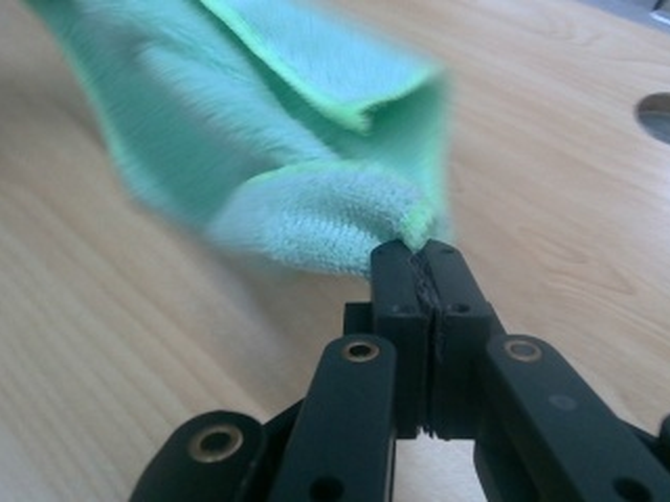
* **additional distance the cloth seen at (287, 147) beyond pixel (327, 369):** 0.101m.
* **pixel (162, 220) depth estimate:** 0.253m.
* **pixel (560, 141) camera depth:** 0.261m.
